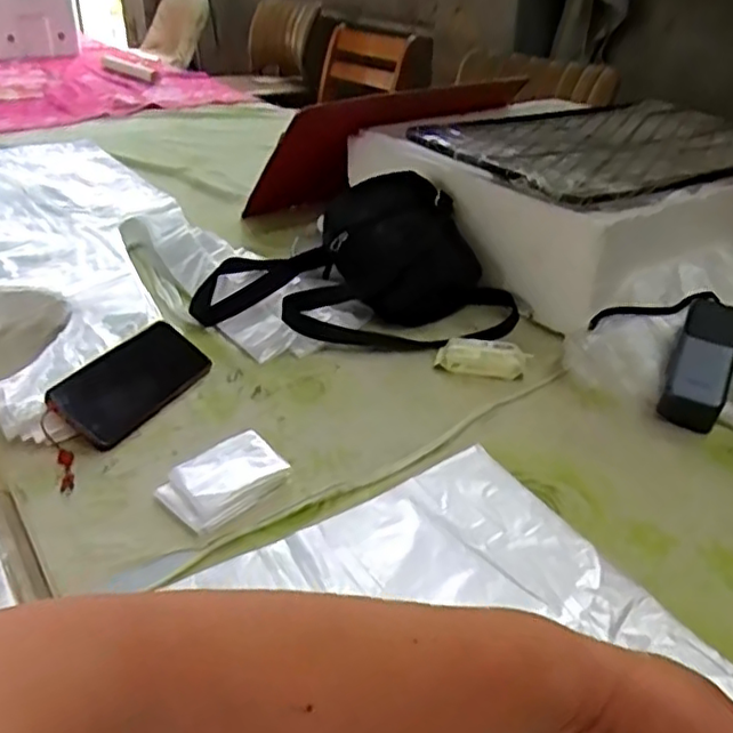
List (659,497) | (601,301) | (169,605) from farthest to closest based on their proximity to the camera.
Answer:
(601,301) > (659,497) > (169,605)

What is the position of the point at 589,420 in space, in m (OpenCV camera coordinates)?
(0.218, 0.053, 0.688)

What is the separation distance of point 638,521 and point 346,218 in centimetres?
50.2

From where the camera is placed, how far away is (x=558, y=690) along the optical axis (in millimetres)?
306

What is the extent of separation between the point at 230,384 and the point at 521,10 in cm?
187.0

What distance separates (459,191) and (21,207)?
27.09 inches

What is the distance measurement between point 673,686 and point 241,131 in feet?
4.627

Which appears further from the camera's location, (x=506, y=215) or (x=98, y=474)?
(x=506, y=215)

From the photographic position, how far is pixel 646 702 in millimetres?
307

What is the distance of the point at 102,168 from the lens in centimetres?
124.8

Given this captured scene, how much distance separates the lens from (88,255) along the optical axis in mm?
907

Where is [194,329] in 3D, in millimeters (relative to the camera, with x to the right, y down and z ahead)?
(-206, -45, 845)

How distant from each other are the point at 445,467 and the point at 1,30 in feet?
7.772

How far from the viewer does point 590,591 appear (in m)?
0.505

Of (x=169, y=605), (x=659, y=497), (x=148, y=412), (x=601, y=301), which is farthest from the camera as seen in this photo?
(x=601, y=301)

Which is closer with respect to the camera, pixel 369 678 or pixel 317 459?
pixel 369 678

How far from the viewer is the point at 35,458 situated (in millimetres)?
656

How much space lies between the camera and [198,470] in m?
0.601

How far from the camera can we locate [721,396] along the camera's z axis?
65.5cm

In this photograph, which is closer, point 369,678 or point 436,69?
point 369,678

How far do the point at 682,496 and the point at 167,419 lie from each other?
47.8 cm

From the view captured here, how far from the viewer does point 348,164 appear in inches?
42.05

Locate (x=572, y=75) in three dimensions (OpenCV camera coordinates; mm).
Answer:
(490, -692, 1677)
